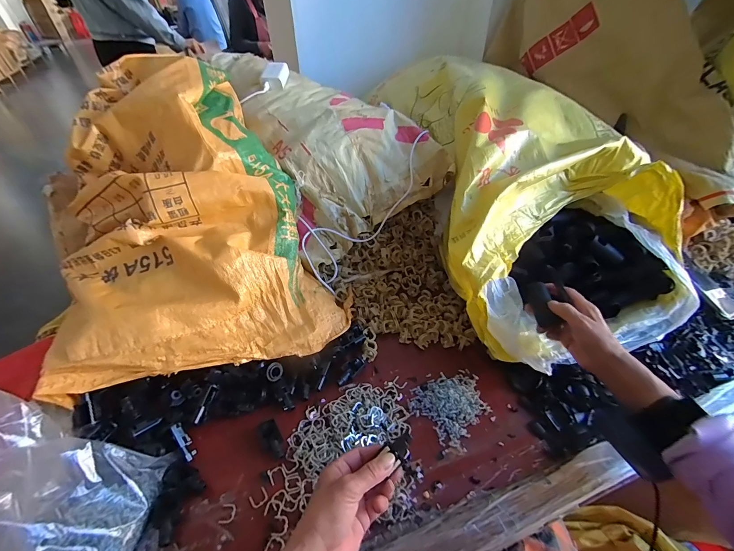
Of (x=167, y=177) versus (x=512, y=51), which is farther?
(x=512, y=51)

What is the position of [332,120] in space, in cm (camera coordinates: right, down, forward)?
(-7.1, -31.4, 65.1)

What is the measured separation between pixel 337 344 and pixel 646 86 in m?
0.90

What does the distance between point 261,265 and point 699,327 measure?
2.490 ft

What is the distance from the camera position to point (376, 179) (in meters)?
0.62

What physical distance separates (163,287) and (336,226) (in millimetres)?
298

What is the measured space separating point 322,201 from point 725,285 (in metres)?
0.84

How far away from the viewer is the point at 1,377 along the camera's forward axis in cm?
74.0

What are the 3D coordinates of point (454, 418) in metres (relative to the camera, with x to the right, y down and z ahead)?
(0.126, 0.205, 0.458)

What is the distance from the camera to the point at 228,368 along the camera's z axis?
462 millimetres

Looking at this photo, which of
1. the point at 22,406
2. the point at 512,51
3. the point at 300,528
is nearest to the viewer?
the point at 300,528

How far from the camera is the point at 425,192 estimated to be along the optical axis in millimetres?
625

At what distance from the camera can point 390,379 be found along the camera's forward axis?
1.682 ft

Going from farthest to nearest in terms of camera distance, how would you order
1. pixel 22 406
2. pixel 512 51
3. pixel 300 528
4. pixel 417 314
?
pixel 512 51
pixel 417 314
pixel 22 406
pixel 300 528

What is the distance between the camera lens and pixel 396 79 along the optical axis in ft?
3.21

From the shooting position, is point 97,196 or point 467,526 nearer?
point 467,526

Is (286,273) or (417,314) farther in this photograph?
(417,314)

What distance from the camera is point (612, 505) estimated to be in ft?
2.29

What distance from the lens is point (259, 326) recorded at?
49.0 cm

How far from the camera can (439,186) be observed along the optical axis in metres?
0.63

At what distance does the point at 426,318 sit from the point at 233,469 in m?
0.37

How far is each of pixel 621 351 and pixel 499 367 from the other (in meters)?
0.17

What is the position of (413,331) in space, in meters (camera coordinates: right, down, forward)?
(0.083, 0.100, 0.570)
